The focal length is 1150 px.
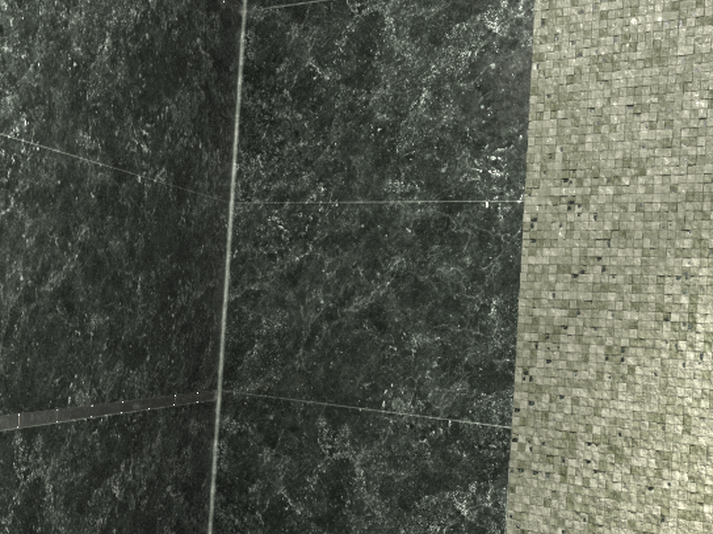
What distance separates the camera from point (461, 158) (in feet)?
9.50

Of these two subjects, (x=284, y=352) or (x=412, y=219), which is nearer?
(x=412, y=219)

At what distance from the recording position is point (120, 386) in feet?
9.33

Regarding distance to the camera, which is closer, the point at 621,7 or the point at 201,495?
the point at 621,7

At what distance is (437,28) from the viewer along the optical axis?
298 centimetres

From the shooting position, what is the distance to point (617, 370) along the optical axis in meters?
2.54

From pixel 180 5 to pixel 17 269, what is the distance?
0.97m

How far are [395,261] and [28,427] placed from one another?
1.01m

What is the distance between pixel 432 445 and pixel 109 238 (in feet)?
3.03

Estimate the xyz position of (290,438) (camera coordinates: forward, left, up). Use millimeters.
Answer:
(3222, 179, -479)

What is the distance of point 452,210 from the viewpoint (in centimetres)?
290

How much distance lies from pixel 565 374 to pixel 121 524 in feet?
3.77

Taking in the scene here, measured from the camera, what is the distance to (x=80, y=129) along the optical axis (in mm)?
2615

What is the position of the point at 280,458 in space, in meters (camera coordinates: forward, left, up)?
(3.24, 0.21, -0.54)

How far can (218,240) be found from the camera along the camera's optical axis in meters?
3.38

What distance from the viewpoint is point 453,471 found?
2837mm

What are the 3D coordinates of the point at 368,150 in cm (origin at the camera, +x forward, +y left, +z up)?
(311, -4, 31)

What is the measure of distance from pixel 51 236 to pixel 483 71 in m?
1.10

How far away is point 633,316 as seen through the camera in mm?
2527

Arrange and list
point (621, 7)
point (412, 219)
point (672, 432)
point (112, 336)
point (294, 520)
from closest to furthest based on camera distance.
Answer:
point (672, 432), point (621, 7), point (112, 336), point (412, 219), point (294, 520)

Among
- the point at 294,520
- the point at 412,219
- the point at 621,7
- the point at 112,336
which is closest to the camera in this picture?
the point at 621,7

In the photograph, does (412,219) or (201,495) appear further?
(201,495)

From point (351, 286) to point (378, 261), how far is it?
0.11 meters
